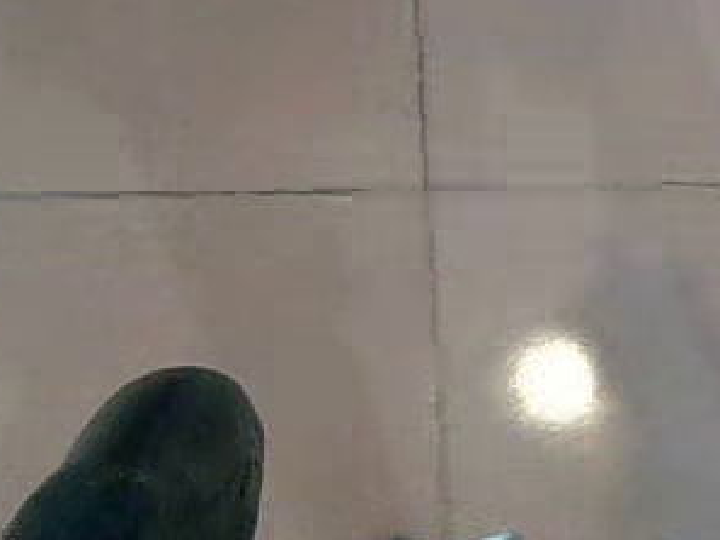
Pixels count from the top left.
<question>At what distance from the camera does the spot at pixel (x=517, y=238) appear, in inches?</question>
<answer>The distance between the lens and the spot at pixel (x=517, y=238) is 24.5 in.</answer>
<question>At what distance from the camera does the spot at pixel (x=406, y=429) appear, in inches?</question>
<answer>The distance between the lens and the spot at pixel (x=406, y=429) is 23.6 in.</answer>
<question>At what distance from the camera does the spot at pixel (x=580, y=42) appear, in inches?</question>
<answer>The distance between the lens and the spot at pixel (x=580, y=42) is 25.5 in.</answer>
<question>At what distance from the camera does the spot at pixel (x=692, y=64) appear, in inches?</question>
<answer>The distance between the lens and the spot at pixel (x=692, y=64) is 25.4 in.</answer>
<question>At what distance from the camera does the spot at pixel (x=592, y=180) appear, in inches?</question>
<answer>The distance between the lens and the spot at pixel (x=592, y=180) is 24.8 in.</answer>
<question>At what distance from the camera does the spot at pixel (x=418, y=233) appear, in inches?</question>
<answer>The distance between the lens and the spot at pixel (x=418, y=233) is 24.5 in.</answer>
